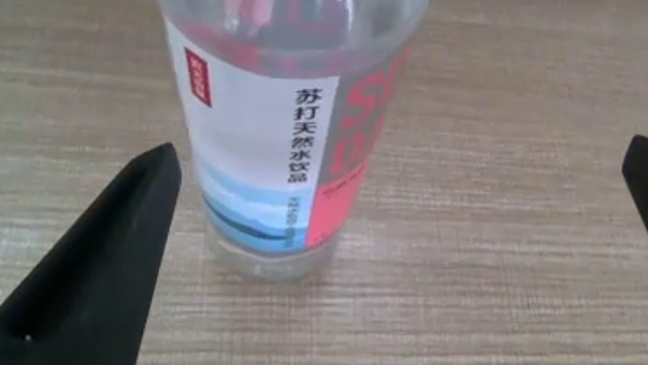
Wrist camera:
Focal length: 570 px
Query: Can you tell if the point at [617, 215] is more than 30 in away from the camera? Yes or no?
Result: no
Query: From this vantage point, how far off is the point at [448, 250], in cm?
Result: Around 25.9 cm.
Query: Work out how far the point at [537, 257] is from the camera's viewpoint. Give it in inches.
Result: The camera is 10.3 in from the point at [537, 257].
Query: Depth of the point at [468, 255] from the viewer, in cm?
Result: It's about 25.9 cm away.
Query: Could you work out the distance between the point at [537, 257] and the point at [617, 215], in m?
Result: 0.053 m or so.
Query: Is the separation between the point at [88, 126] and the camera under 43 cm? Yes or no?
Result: yes
